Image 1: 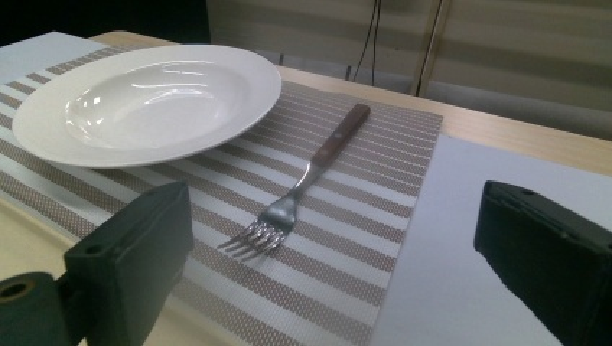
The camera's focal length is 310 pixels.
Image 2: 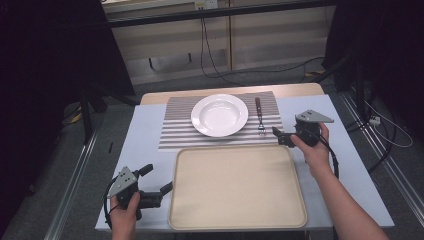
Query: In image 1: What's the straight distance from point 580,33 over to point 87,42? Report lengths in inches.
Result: About 55.4 inches.
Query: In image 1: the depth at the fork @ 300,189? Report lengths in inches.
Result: 9.0 inches, roughly.
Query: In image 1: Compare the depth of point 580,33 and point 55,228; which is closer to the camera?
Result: Going with point 55,228.
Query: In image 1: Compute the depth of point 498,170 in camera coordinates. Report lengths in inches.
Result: The depth is 9.7 inches.
